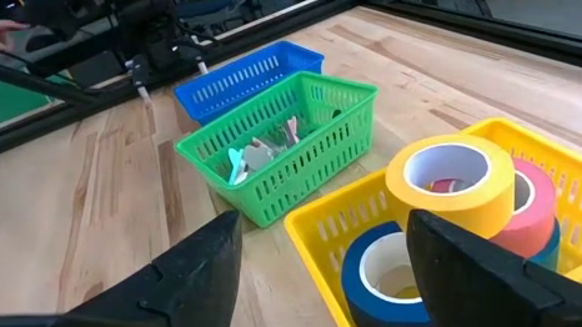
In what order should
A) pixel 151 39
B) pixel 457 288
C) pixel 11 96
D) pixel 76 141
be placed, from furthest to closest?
pixel 11 96 > pixel 151 39 > pixel 76 141 > pixel 457 288

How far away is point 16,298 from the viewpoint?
1.123 ft

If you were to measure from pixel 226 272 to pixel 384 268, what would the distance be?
137 millimetres

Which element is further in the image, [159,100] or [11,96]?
[11,96]

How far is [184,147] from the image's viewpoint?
1.142 ft

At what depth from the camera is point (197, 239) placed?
8.8 centimetres

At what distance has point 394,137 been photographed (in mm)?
372

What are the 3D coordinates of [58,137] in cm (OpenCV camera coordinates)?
(-36.9, -4.1, 63.8)

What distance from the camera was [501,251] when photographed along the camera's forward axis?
0.262 feet

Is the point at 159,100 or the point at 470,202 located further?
the point at 159,100

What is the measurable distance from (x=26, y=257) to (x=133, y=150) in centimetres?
17.4

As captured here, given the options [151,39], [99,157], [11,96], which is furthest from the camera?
[11,96]

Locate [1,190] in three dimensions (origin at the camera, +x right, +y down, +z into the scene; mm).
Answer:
(-384, 36, 534)

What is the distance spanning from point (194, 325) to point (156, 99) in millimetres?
627

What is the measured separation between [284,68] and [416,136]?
0.22 m

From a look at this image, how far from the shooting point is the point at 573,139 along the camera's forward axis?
11.87 inches

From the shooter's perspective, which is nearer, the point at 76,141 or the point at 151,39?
the point at 76,141

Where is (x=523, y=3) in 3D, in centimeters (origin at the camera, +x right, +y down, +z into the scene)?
(157.4, -108.6, 269.4)

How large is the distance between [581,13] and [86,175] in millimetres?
2846

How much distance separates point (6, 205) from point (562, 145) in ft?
1.94

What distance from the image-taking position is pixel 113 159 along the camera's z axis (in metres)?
0.51

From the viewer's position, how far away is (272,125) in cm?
40.0

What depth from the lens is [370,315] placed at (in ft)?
0.58
